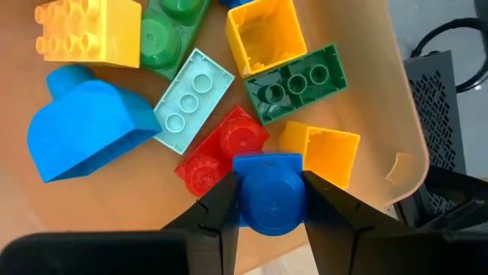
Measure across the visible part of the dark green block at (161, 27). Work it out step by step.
Actual size: about 2.9 cm
Edge pixels: (141, 18), (192, 41)
Size in pixels = sqrt((192 - 141)^2 + (41 - 18)^2) = 56 px
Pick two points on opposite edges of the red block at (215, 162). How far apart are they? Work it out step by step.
Actual size: about 5.7 cm
Edge pixels: (189, 190), (255, 121)
Size in pixels = sqrt((255 - 189)^2 + (190 - 121)^2) = 95 px
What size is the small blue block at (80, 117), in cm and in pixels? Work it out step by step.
Actual size: about 6.0 cm
Edge pixels: (29, 148), (126, 90)
Size in pixels = sqrt((126 - 29)^2 + (148 - 90)^2) = 113 px
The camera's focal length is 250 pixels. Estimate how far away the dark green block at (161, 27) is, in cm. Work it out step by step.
Distance = focal length * actual size / size in pixels = 250 * 2.9 / 56 = 12.9 cm
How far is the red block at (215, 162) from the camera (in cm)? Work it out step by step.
Distance = focal length * actual size / size in pixels = 250 * 5.7 / 95 = 15.0 cm
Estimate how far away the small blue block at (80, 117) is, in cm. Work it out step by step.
Distance = focal length * actual size / size in pixels = 250 * 6.0 / 113 = 13.3 cm
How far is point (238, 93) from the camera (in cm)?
17.1
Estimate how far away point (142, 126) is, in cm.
13.3
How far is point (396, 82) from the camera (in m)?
0.13
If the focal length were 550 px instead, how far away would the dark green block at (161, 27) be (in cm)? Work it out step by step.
Distance = focal length * actual size / size in pixels = 550 * 2.9 / 56 = 28.5 cm
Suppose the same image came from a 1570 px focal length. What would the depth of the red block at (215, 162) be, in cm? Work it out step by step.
Distance = focal length * actual size / size in pixels = 1570 * 5.7 / 95 = 94.2 cm
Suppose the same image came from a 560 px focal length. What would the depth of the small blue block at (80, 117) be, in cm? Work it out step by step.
Distance = focal length * actual size / size in pixels = 560 * 6.0 / 113 = 29.7 cm
